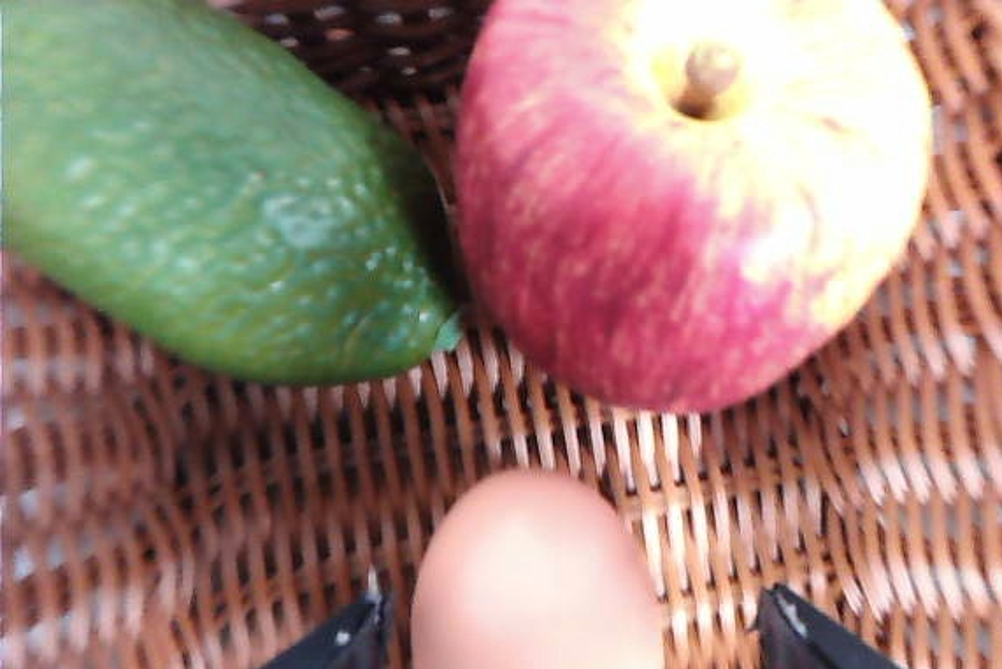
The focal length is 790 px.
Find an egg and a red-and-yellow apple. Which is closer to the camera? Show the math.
Egg: at (536, 618), depth ≈ 12.8 cm
Red-and-yellow apple: at (692, 179), depth ≈ 9.8 cm
Compare the depths: 9.8 < 12.8
Answer: red-and-yellow apple
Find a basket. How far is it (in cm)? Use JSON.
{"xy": [925, 481], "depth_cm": 15.1}
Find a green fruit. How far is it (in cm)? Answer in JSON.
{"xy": [193, 183], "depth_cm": 11.0}
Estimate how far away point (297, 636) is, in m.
0.160
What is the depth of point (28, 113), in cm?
10.7
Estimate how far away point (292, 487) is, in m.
0.161
